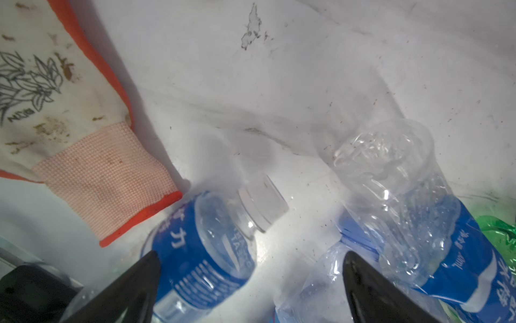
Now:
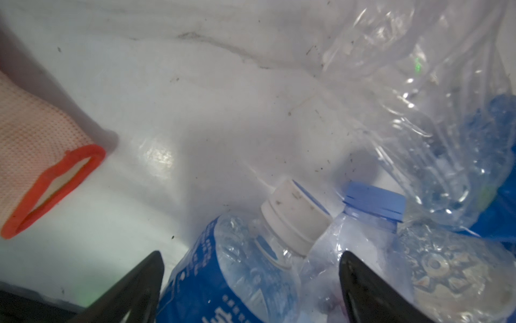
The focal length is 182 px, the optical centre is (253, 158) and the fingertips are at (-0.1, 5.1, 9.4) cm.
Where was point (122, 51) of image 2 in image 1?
[208, 133]
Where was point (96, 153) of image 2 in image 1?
[179, 197]
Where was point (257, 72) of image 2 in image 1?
[291, 156]
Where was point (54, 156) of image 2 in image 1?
[154, 196]
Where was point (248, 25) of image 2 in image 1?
[290, 128]
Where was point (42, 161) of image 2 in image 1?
[145, 198]
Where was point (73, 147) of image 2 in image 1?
[165, 191]
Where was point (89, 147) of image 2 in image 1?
[176, 193]
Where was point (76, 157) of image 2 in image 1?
[169, 199]
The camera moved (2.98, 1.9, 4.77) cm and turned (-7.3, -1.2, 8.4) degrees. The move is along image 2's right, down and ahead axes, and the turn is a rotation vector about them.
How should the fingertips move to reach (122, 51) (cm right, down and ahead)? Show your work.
Match in image 1: (208, 133)
Lens distortion: small
Without the rotation = (208, 133) rotated by (7.3, 1.2, -8.4) degrees = (206, 116)
Shift in x = 206 - 122 = 84 px
Pixels from centre = 206 - 253 = -47 px
Depth = (focal length · move right - pixels from centre · move ahead) / shift = (182 · 2.98 - (-47) · 4.77) / 84 = (542.36 - (-224.19)) / 84 = 766.55 / 84 = 9.1 cm
Right of the camera ≈ -6.6 cm
Down from the camera ≈ -5.1 cm
Offset = (right, down, depth) - fingertips = (-6.6, -5.1, 9.1) - (-0.1, 5.1, 9.4) = (-6.5, -10.2, -0.3) cm
Is that point where the fingertips would close? no
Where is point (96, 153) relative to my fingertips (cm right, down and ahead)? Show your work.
Match in image 1: (179, 197)
Lens distortion: small
Without the rotation = (179, 197) rotated by (7.3, 1.2, -8.4) degrees = (190, 183)
Shift in x = 190 - 96 = 94 px
Pixels from centre = 190 - 253 = -63 px
Depth = (focal length · move right - pixels from centre · move ahead) / shift = (182 · 2.98 - (-63) · 4.77) / 94 = (542.36 - (-300.51)) / 94 = 842.87 / 94 = 9.0 cm
Right of the camera = (x - centre x) · depth / focal length = (96 - 253) · 9.0 / 182 = -7.8 cm
Down from the camera = (y - centre y) · depth / focal length = (153 - 158) · 9.0 / 182 = -0.2 cm
Offset = (right, down, depth) - fingertips = (-7.8, -0.2, 9.0) - (-0.1, 5.1, 9.4) = (-7.7, -5.3, -0.4) cm
Is that point where the fingertips would close? no
